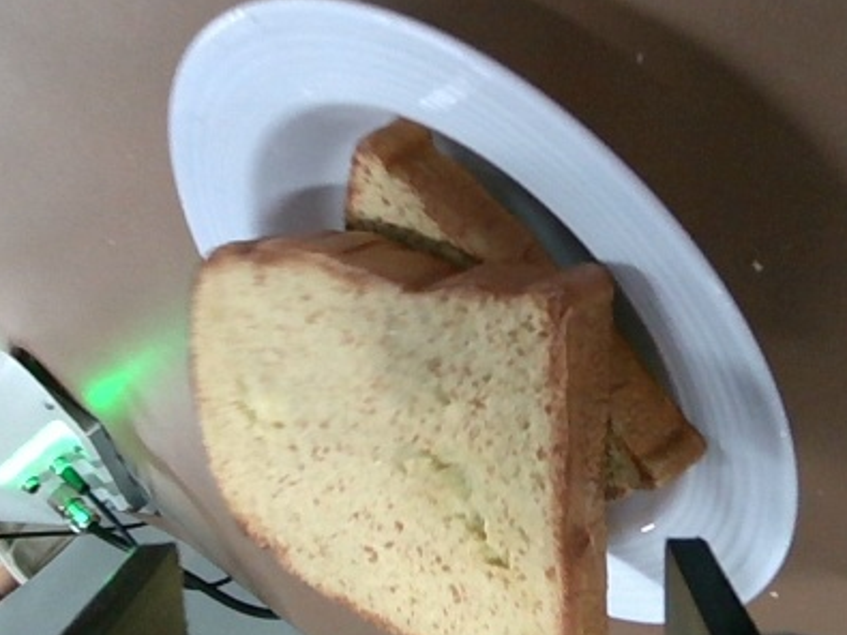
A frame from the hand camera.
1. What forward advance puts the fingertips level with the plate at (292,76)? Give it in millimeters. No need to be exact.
63 mm
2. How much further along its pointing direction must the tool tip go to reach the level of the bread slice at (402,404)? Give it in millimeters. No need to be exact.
45 mm
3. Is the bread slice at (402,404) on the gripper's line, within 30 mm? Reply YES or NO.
YES
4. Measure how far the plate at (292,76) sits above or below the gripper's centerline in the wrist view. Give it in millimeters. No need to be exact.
Up: 99 mm
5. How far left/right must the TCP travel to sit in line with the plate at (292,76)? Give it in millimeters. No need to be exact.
Left: 37 mm
